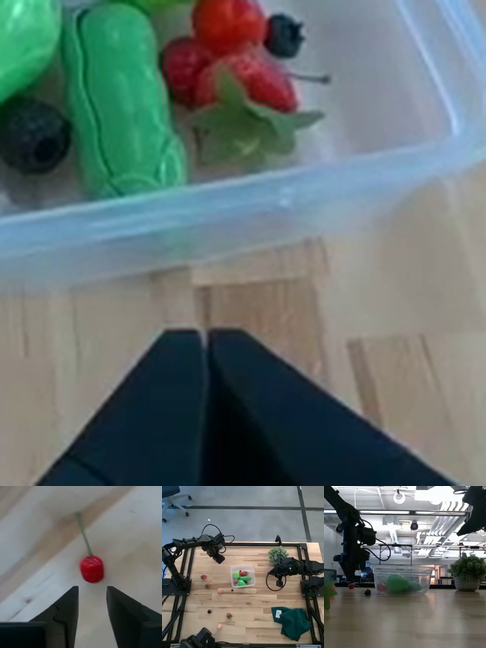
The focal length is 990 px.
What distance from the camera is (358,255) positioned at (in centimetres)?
32.7

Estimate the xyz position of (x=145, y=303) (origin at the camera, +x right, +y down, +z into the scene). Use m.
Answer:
(-0.031, 0.018, 0.303)

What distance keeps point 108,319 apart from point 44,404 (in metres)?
0.033

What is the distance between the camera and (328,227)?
318 millimetres

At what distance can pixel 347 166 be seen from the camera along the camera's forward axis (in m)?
0.267

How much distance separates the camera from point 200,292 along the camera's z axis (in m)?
0.310

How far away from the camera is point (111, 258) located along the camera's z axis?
0.294 metres

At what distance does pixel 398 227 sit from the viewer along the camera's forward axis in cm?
33.6

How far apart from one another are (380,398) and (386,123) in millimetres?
89

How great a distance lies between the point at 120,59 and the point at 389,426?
0.451 ft

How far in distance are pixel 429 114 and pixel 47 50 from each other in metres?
0.118

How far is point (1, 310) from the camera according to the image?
293 mm

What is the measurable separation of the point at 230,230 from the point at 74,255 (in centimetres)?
4.6

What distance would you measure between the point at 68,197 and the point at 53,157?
14 mm

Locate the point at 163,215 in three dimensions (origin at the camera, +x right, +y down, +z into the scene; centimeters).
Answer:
(-2.1, -0.7, 25.3)

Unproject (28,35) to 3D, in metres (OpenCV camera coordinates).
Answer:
(-0.066, -0.064, 0.297)

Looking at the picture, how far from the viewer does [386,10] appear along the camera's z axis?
31.4 centimetres

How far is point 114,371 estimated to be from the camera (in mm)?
291
